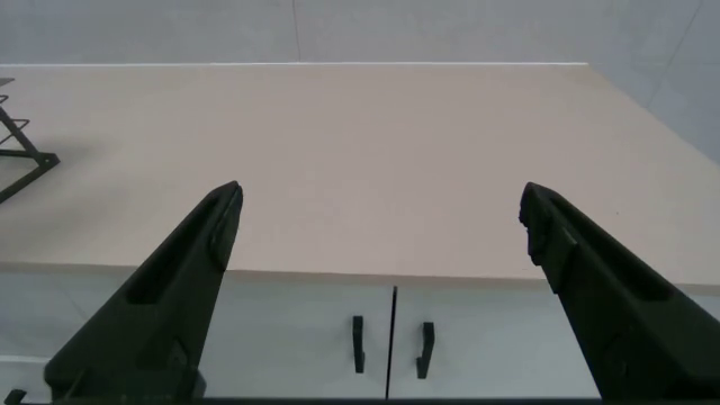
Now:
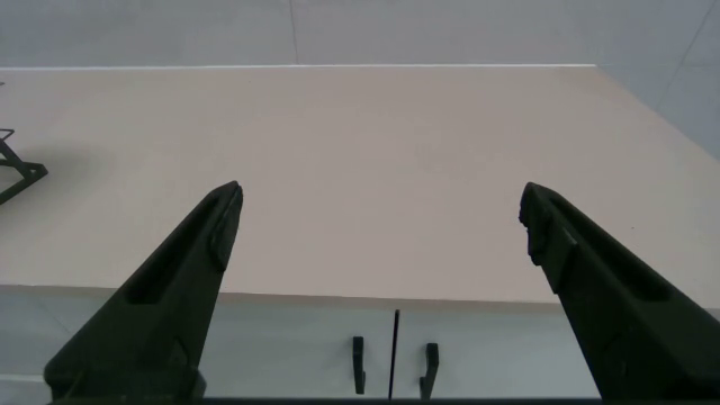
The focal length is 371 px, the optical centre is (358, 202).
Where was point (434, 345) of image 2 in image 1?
[430, 325]
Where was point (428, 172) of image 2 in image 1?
[424, 161]
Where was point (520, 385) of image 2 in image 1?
[512, 364]
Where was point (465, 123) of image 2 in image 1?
[460, 116]
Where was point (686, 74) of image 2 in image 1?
[676, 73]
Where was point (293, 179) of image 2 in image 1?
[295, 167]
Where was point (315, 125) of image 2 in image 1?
[316, 118]
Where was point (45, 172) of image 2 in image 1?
[57, 161]
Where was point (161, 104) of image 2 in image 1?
[167, 98]
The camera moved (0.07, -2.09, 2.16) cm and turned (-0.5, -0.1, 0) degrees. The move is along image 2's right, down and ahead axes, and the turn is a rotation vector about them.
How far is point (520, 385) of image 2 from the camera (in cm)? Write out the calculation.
Same point in image 1: (512, 364)
Lens distortion: small
With the camera's turn undone = (512, 364) rotated by (0.5, 0.1, 0) degrees = (512, 360)
Disparity in y = 360 − 385 = -25 px
Pixels from centre = 360 − 202 = 158 px
Depth = (focal length × move down − pixels from centre × move ahead) / disparity = (371 × (-2.09) − 158 × 2.16) / (-25) = (-775.39 − 341.28) / (-25) = -1116.67 / (-25) = 44.7 cm
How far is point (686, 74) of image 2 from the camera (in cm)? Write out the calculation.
Same point in image 1: (676, 73)
Lens distortion: small
With the camera's turn undone = (676, 73) rotated by (0.5, 0.1, 0) degrees = (678, 69)
Disparity in x = 678 − 686 = -8 px, too small to triangulate
Depth by eye ≈ 83.2 cm
